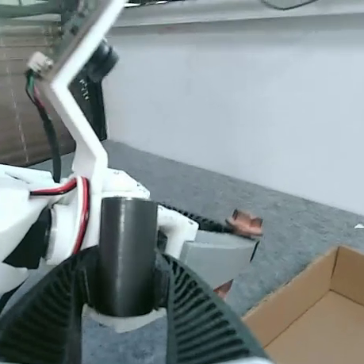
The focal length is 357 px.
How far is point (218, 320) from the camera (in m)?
0.091
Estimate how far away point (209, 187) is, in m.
0.516
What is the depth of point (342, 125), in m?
0.446
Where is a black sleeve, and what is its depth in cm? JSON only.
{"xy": [128, 250], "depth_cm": 11.3}
